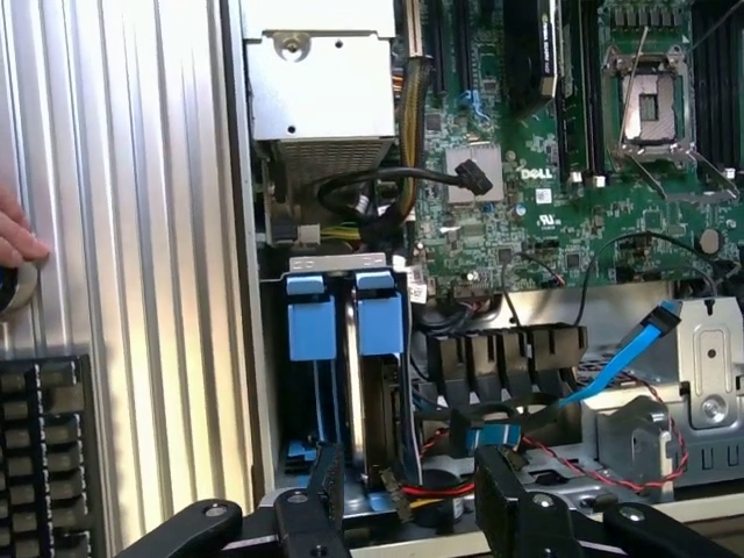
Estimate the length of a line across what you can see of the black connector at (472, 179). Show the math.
Physical span ≈ 2.4 cm
Edges: (460, 164), (484, 194)
Span in pixels = √((484 - 460)² + (194 - 164)²) = 38 px
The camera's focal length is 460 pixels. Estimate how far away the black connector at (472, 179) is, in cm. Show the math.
Depth = focal length · physical span / span in pixels = 460 · 2.4 / 38 = 29.1 cm
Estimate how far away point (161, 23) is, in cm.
35.4
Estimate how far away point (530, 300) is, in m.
0.387
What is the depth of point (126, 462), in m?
0.355
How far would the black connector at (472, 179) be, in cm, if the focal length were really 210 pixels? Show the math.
Depth = focal length · physical span / span in pixels = 210 · 2.4 / 38 = 13.3 cm
